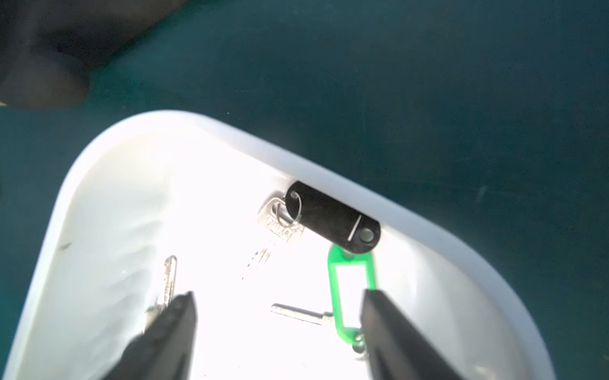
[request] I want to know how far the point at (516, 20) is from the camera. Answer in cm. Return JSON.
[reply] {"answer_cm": 12.5}
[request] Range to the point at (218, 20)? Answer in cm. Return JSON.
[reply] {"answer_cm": 13.8}
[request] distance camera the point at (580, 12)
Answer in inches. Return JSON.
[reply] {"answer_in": 4.8}
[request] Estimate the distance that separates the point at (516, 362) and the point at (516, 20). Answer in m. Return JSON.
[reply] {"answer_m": 0.126}
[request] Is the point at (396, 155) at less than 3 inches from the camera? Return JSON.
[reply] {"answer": false}
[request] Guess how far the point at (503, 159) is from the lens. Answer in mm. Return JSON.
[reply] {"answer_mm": 133}
